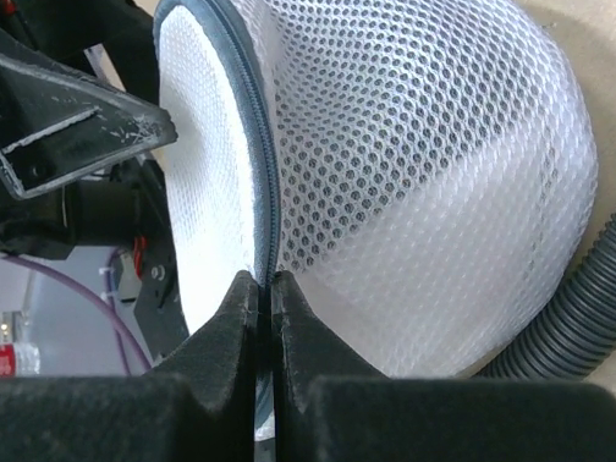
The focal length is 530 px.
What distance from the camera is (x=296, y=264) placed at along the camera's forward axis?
143 mm

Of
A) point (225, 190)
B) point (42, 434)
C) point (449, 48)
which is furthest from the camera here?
point (225, 190)

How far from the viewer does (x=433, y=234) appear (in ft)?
0.512

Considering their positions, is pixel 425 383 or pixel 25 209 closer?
pixel 425 383

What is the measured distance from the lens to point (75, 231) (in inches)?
17.48

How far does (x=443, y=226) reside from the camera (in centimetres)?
15.7

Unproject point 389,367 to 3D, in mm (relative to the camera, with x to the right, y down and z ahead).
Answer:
(25, 42, 165)

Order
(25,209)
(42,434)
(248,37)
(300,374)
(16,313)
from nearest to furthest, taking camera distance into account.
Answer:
(42,434) → (300,374) → (248,37) → (25,209) → (16,313)

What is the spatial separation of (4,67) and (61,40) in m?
0.061

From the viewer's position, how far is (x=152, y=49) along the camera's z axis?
0.280 metres

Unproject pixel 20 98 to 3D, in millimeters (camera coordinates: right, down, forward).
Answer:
(-123, -57, 217)

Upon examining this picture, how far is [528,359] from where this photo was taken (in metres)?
0.193

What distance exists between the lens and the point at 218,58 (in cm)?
14.3

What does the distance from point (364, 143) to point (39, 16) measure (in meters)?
0.200

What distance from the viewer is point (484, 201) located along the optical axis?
0.527 feet

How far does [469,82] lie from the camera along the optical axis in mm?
162

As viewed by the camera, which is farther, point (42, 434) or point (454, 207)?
point (454, 207)

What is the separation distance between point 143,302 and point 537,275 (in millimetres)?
398

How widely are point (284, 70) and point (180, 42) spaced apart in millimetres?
54

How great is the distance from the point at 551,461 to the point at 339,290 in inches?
4.63

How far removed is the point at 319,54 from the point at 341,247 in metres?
0.057

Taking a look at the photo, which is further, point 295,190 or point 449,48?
point 449,48

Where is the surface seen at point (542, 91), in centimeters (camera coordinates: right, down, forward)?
(7.3, -4.4, 16.9)
